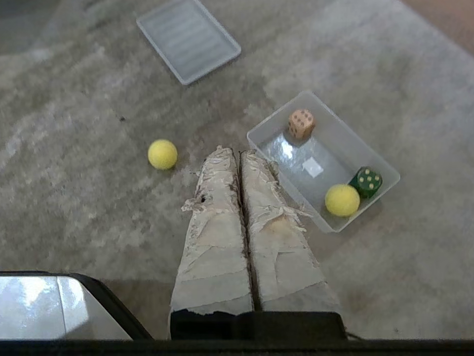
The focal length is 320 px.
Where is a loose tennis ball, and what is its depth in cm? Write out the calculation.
Location: (162, 154)
Edges: (160, 169), (164, 139)
Size in pixels = √((164 - 160)² + (169 - 139)²) = 30 px
Physical size ≈ 6.6 cm
Distance = focal length × physical size / size in pixels = 320 × 6.6 / 30 = 70.4 cm
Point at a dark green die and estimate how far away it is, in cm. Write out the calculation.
Location: (365, 181)
Edges: (358, 194), (375, 170)
Size in pixels = √((375 - 358)² + (194 - 170)²) = 29 px
Physical size ≈ 5.7 cm
Distance = focal length × physical size / size in pixels = 320 × 5.7 / 29 = 62.9 cm
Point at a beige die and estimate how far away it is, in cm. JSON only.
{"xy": [301, 122], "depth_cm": 69.4}
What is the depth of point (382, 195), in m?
0.677
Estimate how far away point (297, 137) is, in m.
0.717
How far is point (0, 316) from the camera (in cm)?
41.7
